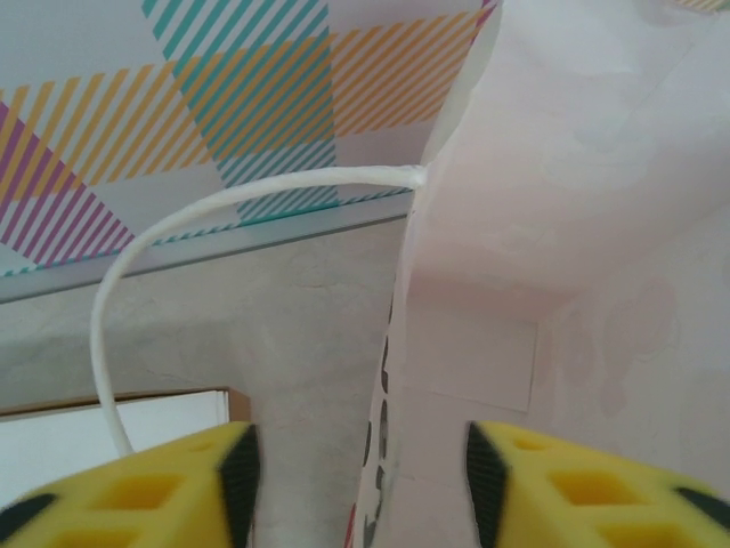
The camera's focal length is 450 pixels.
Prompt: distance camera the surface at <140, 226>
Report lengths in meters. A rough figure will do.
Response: 0.37

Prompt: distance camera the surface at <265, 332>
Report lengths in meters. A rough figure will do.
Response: 0.35

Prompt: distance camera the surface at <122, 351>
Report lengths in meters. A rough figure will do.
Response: 0.34

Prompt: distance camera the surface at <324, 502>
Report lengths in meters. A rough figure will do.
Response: 0.31

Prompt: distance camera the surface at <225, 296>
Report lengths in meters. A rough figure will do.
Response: 0.36

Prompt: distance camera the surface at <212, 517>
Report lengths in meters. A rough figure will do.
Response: 0.07

